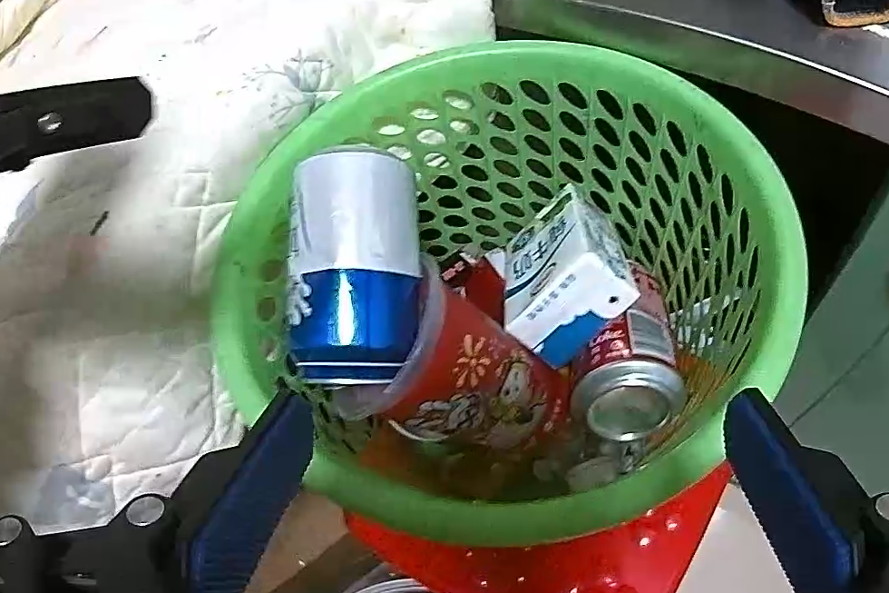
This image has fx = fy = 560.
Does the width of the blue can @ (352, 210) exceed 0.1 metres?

no

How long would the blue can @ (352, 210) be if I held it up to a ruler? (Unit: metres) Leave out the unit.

0.111

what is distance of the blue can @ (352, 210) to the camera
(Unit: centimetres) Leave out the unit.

25.2

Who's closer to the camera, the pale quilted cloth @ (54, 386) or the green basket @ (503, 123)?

pale quilted cloth

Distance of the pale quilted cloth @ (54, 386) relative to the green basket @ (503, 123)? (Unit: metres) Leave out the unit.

0.300

